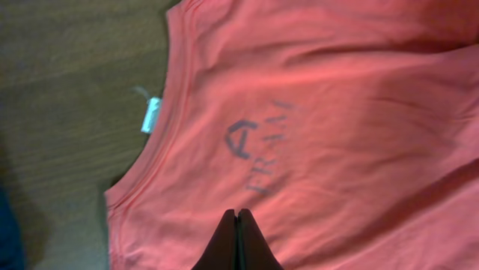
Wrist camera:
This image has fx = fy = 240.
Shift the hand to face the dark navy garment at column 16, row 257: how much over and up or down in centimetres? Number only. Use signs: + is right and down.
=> [-18.8, 10.9]
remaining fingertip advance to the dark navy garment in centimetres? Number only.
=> 6.6
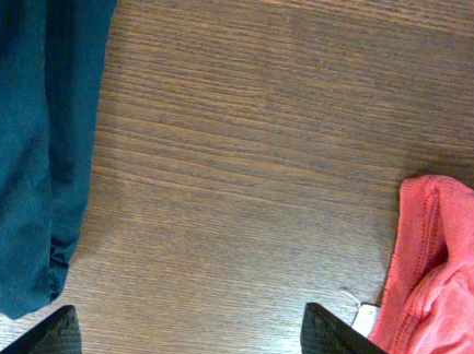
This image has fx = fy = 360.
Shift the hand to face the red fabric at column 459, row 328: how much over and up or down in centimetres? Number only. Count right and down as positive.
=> [16.2, 9.4]
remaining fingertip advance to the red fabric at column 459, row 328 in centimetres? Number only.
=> 8.7
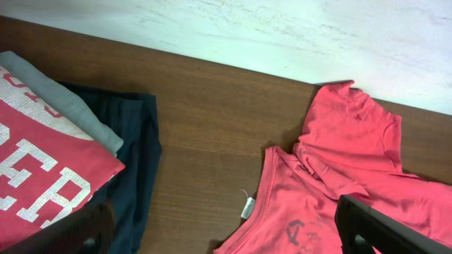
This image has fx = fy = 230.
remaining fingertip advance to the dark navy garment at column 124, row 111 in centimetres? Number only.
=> 19.4
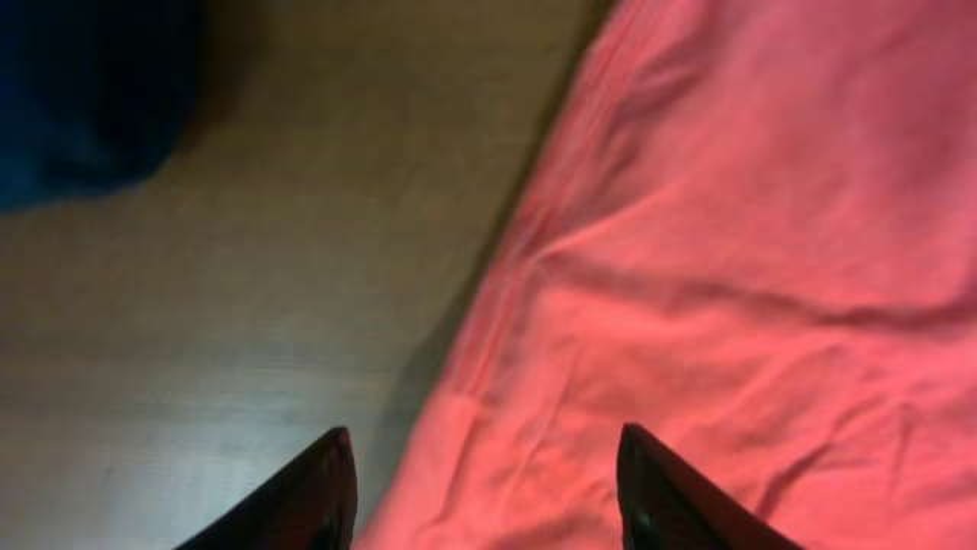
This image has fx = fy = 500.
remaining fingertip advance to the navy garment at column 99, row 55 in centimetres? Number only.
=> 7.7
